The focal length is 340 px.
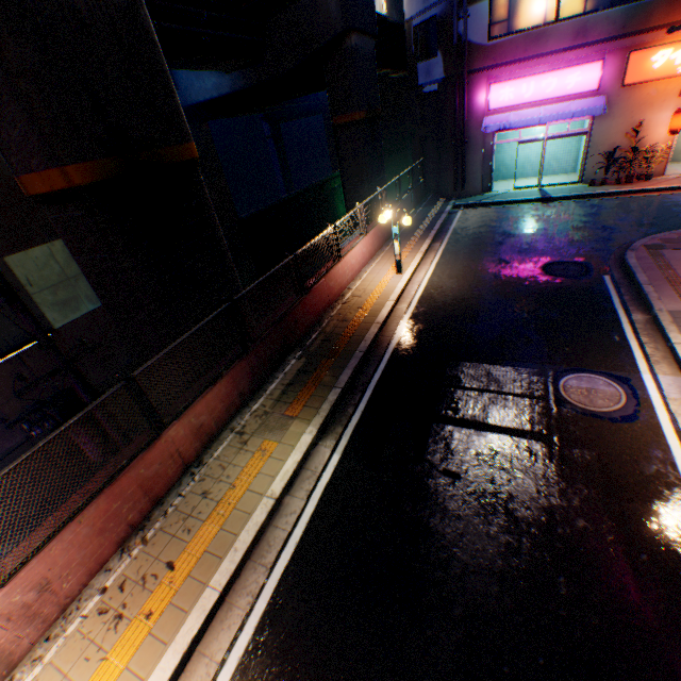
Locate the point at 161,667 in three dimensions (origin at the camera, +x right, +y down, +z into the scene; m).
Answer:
(-2.10, 3.83, 3.98)

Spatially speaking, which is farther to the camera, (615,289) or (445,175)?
(445,175)

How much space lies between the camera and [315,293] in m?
10.0

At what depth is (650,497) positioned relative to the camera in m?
4.78

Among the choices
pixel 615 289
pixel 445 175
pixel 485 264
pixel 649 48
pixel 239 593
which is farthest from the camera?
pixel 445 175

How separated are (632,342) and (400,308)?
5583mm

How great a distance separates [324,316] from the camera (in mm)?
10484

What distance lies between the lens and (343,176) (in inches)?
691

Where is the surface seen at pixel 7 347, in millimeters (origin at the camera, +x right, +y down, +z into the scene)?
(-12169, 253, 12461)

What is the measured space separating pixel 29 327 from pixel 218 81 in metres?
16.6

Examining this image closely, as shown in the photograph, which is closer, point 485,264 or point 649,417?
point 649,417

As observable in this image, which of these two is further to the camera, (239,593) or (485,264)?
(485,264)

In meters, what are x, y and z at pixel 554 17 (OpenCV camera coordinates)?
(9.25, -13.94, 14.70)

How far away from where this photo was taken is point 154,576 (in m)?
4.88

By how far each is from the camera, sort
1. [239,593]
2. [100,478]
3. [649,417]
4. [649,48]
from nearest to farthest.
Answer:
1. [239,593]
2. [100,478]
3. [649,417]
4. [649,48]

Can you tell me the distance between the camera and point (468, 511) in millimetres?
5062

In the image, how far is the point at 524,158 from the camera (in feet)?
67.1

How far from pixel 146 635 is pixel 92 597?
116 centimetres

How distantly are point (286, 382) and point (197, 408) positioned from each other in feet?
7.27

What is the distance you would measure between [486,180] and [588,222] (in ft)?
23.7

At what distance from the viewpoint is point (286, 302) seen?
8.70 meters

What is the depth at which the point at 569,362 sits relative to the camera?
729cm

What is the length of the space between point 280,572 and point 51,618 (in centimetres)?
302
